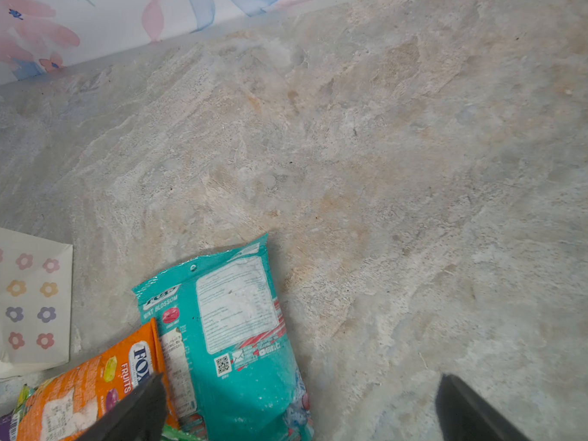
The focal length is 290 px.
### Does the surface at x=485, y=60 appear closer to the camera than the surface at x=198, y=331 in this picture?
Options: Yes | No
No

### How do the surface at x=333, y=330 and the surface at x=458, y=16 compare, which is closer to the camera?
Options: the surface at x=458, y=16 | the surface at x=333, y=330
the surface at x=333, y=330

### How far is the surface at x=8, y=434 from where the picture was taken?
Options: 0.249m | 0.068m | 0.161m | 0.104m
0.249m

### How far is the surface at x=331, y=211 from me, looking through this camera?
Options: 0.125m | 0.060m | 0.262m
0.262m

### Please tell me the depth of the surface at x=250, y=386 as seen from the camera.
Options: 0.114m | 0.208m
0.208m

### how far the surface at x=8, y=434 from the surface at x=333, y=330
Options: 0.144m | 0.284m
0.284m

